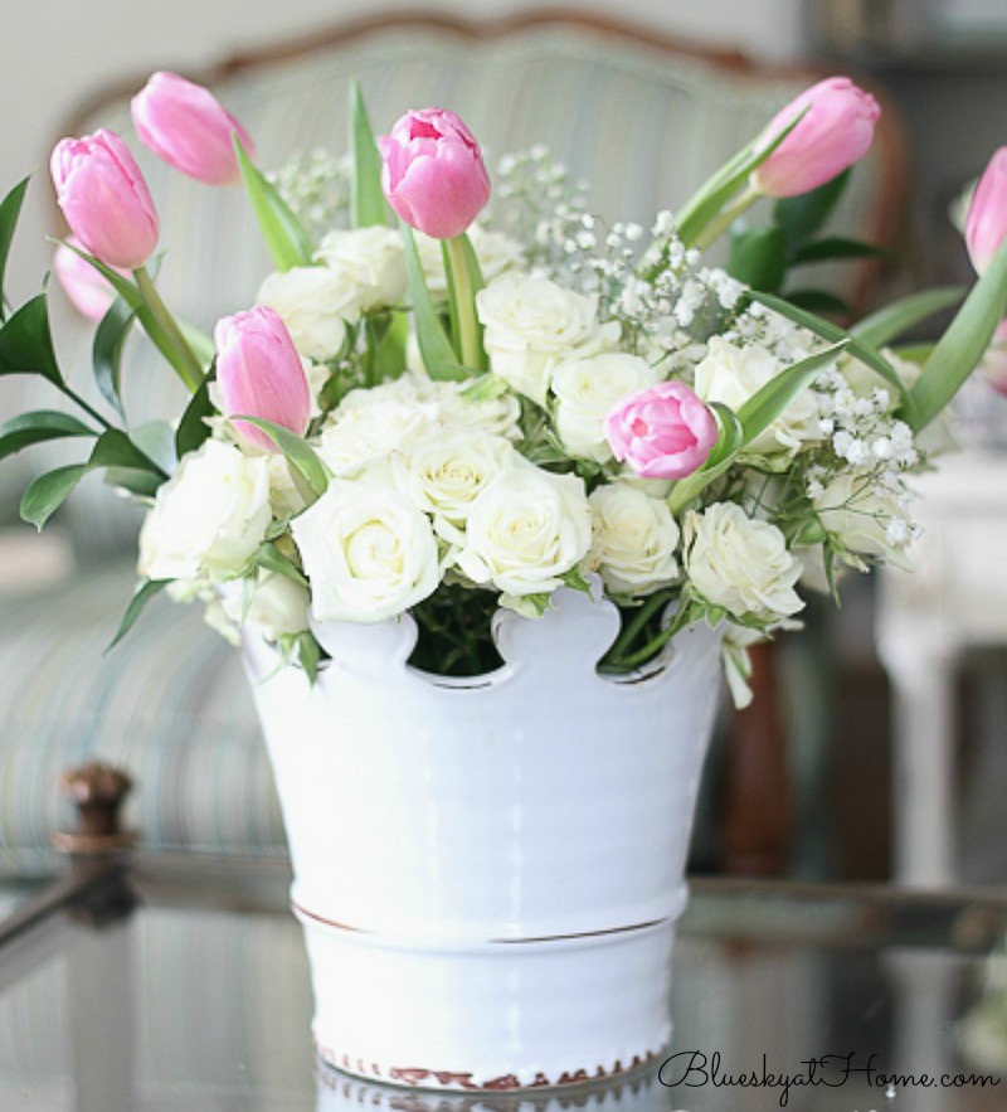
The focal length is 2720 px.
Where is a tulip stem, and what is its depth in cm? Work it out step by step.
Position in the image: (463, 304)
Endpoints: (455, 238), (473, 369)
Span in the image = √((473 − 455)² + (369 − 238)²) = 132 px
Physical span ≈ 5.2 cm
Distance = focal length × physical span ÷ span in the image = 2720 × 5.2 ÷ 132 = 107.2 cm
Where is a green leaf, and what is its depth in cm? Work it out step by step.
Position in the image: (836, 338)
Endpoints: (753, 290), (913, 403)
Span in the image = √((913 − 753)² + (403 − 290)²) = 196 px
Physical span ≈ 7.5 cm
Distance = focal length × physical span ÷ span in the image = 2720 × 7.5 ÷ 196 = 104.1 cm
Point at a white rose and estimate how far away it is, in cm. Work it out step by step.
Position in the image: (365, 553)
Endpoints: (315, 503), (416, 602)
Span in the image = √((416 − 315)² + (602 − 503)²) = 141 px
Physical span ≈ 5.2 cm
Distance = focal length × physical span ÷ span in the image = 2720 × 5.2 ÷ 141 = 100.3 cm
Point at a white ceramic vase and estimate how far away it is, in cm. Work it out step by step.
Position in the image: (490, 846)
Endpoints: (478, 1088), (505, 612)
Span in the image = √((505 − 478)² + (1088 − 612)²) = 477 px
Physical span ≈ 18.8 cm
Distance = focal length × physical span ÷ span in the image = 2720 × 18.8 ÷ 477 = 107.2 cm
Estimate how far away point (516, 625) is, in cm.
103.4
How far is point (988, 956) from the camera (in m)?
1.286
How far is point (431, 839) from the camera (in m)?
1.059
